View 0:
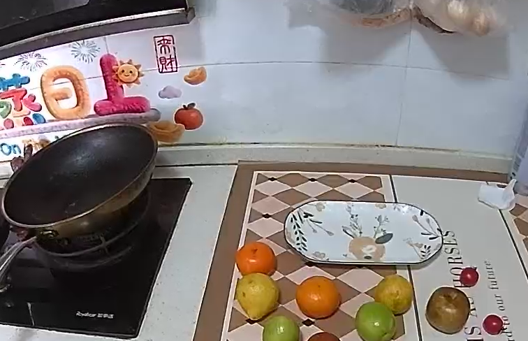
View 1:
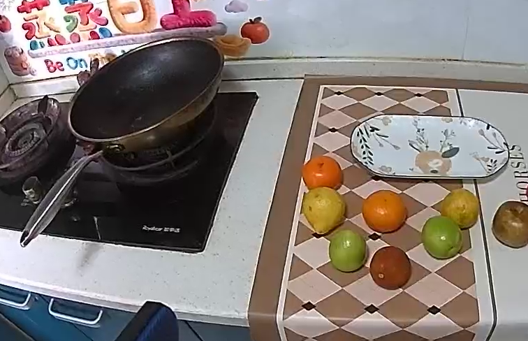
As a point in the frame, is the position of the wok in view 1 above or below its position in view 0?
Above
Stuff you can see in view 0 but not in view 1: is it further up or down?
Up
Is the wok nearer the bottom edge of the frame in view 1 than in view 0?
No
